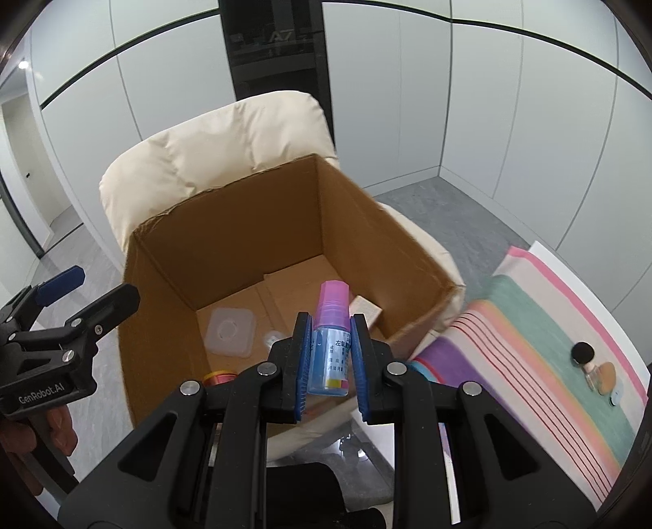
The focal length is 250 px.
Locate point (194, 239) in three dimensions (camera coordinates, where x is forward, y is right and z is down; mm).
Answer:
(333, -194, -24)

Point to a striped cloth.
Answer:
(542, 338)

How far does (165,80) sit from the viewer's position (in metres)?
0.55

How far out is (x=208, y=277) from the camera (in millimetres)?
391

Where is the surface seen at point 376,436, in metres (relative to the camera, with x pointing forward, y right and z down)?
(0.244, 0.061, 0.222)

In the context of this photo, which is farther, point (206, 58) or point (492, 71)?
point (492, 71)

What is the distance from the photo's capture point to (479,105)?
945 mm

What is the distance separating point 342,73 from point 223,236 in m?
0.87

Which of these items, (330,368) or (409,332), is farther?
(409,332)

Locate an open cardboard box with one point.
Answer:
[228,228]

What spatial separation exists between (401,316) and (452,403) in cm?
25.4

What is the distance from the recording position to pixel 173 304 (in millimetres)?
339

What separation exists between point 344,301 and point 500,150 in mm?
1336

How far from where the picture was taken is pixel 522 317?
319 millimetres

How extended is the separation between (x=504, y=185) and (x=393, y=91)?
0.74 metres

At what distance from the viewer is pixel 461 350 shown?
30.5cm

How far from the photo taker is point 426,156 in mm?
1323

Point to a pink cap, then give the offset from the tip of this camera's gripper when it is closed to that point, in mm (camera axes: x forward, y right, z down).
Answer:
(333, 305), offset (-11, 2, -13)

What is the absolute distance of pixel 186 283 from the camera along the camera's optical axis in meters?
0.37
